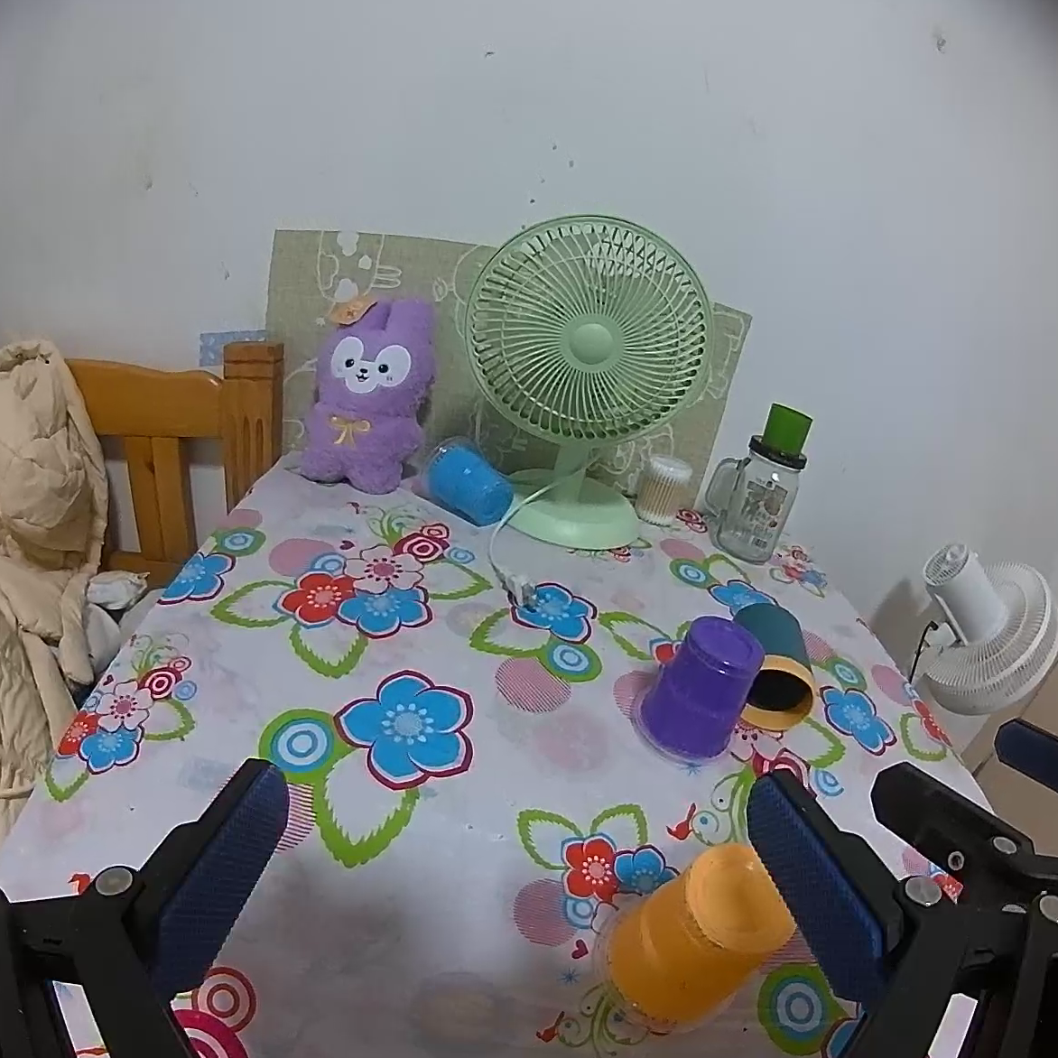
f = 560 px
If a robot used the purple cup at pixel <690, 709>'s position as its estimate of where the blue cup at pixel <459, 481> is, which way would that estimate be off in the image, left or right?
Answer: Right.
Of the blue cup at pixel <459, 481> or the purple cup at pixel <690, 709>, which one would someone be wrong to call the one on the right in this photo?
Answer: The blue cup.
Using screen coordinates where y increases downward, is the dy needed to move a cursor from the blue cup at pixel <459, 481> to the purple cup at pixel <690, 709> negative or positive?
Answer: Positive.
